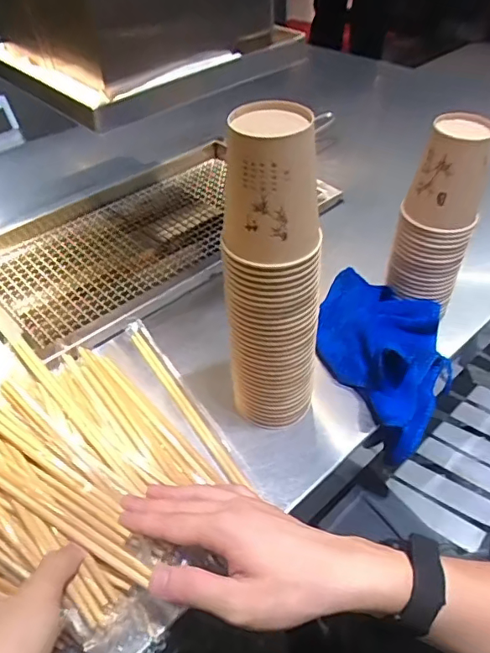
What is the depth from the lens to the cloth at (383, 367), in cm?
50.7
